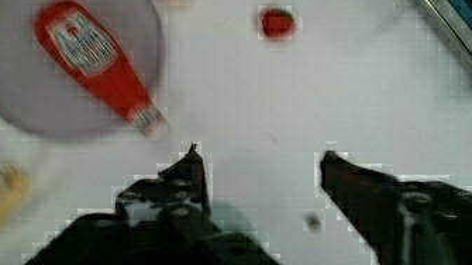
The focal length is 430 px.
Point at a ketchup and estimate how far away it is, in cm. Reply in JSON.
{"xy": [75, 38], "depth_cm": 53.3}
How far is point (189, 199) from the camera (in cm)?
11.9
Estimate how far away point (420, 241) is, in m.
0.110
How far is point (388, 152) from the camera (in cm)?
58.2
